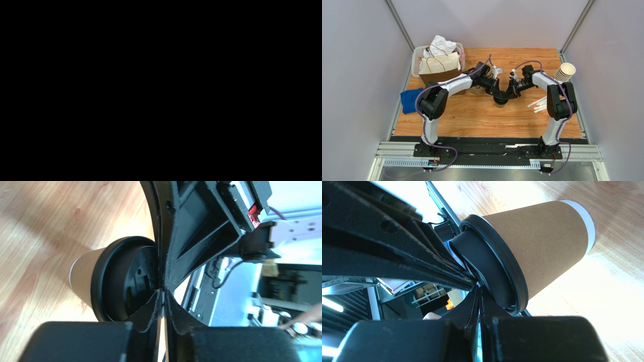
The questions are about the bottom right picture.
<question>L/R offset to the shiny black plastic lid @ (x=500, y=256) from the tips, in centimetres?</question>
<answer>1.2cm to the right</answer>
